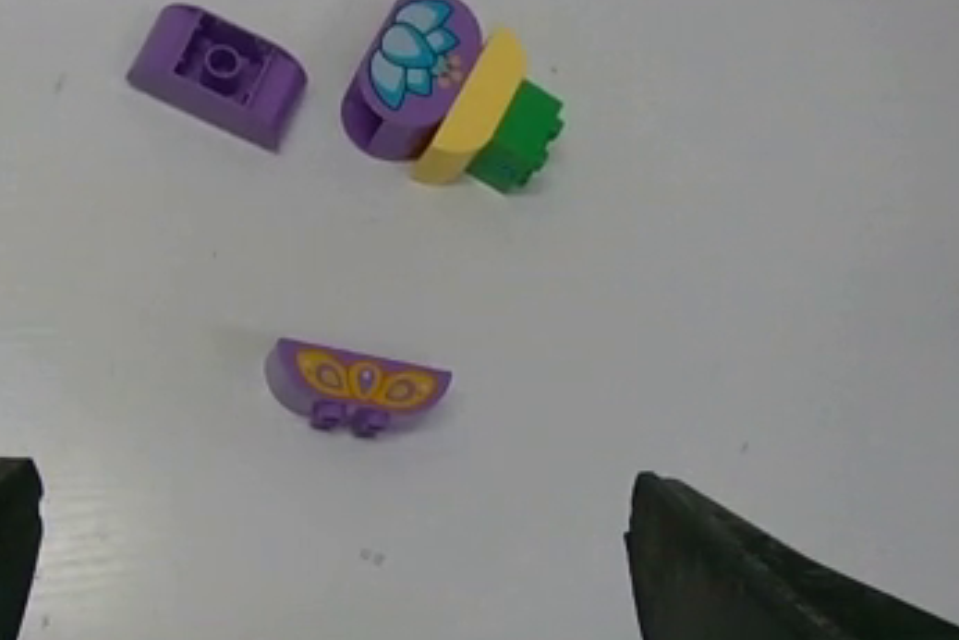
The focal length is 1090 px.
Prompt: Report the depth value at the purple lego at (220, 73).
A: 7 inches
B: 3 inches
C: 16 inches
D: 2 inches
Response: C

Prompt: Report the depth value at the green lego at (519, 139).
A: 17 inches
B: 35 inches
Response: A

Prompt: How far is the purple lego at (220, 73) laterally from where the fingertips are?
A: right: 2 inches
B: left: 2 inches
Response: B

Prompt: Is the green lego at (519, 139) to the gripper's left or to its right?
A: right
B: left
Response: A

